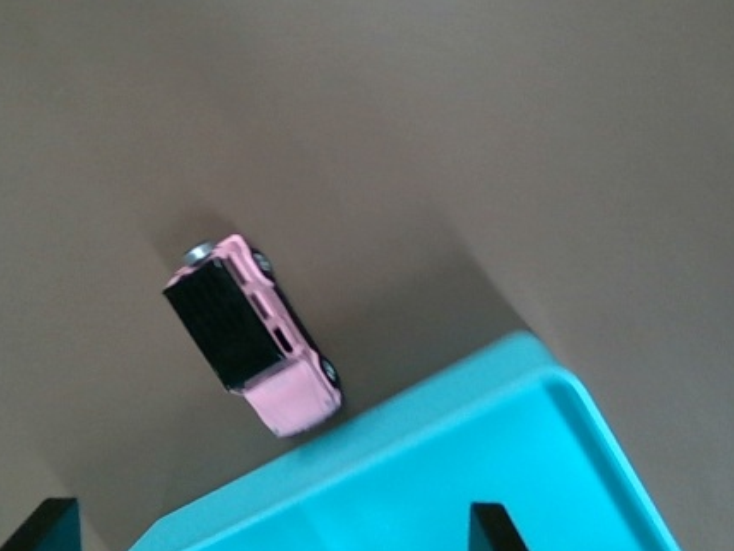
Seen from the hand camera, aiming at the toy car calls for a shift up.
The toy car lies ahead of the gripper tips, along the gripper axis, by 9in.
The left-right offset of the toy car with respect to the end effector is 2in to the left.
